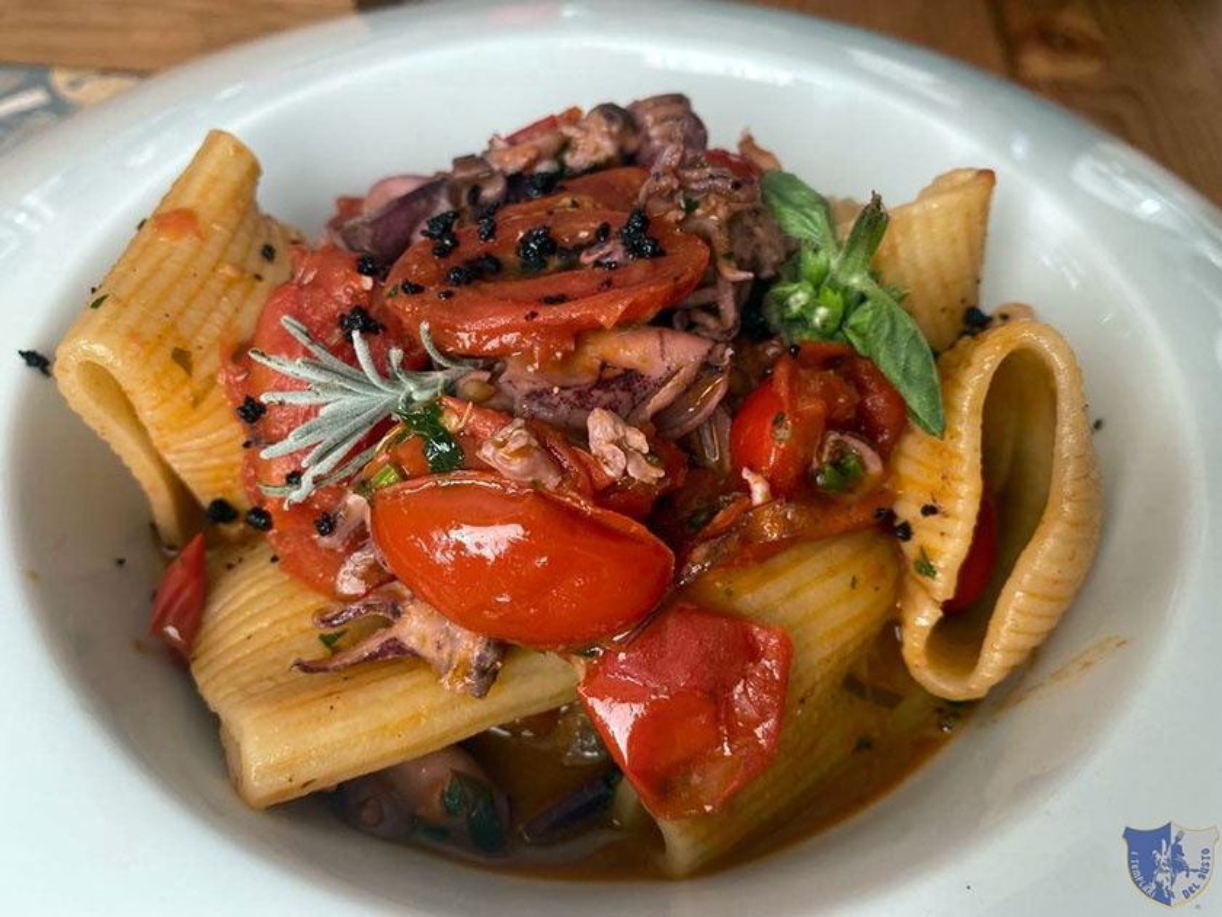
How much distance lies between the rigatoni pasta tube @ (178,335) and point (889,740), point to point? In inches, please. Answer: 4.6
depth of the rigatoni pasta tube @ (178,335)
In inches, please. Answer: 8.4
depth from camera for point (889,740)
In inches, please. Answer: 8.8
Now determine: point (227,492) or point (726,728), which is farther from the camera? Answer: point (227,492)
